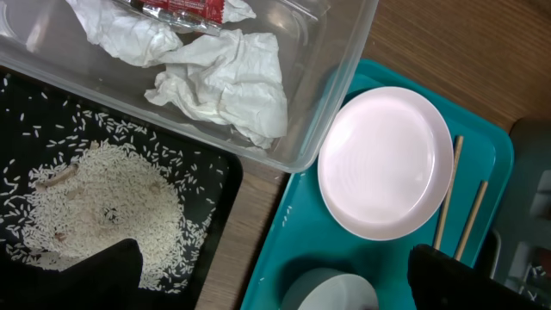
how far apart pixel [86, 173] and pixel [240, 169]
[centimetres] I get 15.4 cm.
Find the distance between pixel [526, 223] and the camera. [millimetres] Maybe 356 mm.
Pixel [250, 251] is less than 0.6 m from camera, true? Yes.
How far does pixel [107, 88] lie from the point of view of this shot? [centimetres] Somewhere near 27.6 cm.
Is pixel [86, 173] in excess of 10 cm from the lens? Yes.
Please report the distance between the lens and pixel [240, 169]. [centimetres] 31.2 cm.
